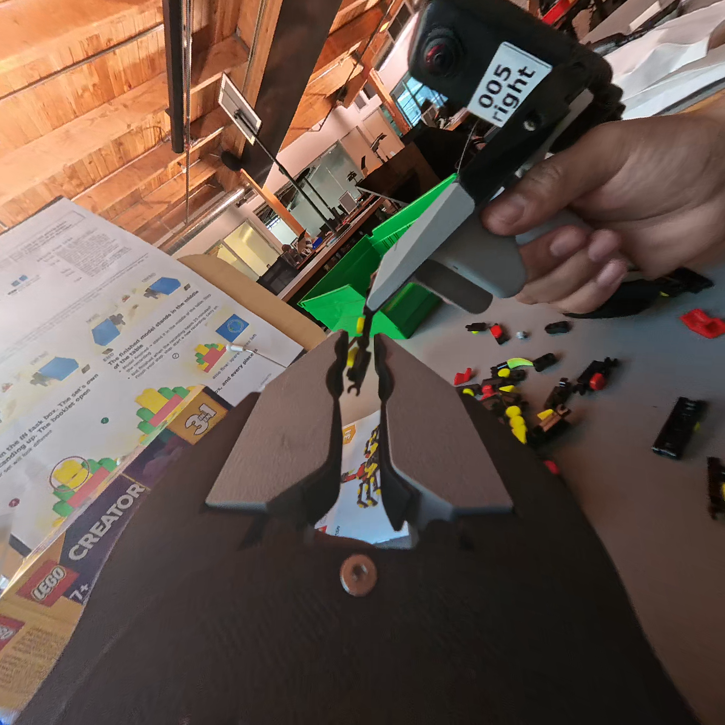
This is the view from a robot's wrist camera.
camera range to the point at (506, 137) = 12.6 centimeters
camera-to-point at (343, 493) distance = 25.2 centimeters
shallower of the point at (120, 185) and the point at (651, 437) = the point at (651, 437)
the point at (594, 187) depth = 14.5 centimeters
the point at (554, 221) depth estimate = 15.9 centimeters
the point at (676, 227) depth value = 15.0 centimeters
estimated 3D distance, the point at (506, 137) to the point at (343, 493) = 25.0 centimeters
